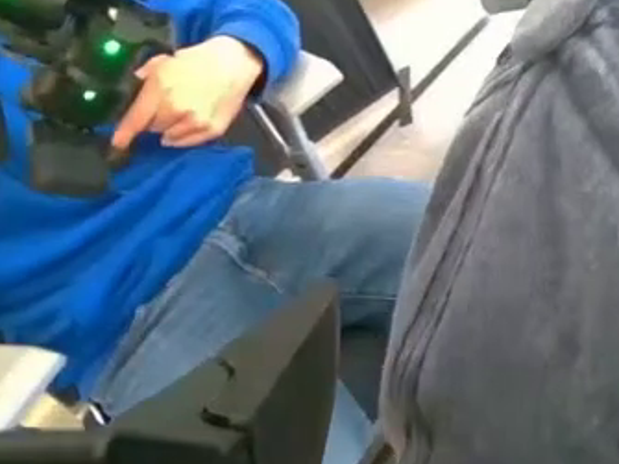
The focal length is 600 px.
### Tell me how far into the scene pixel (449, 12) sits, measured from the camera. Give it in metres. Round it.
2.71 m.

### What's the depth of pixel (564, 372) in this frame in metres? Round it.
Somewhere near 0.08 m.

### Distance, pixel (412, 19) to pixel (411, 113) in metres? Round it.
It comes to 0.86 m.

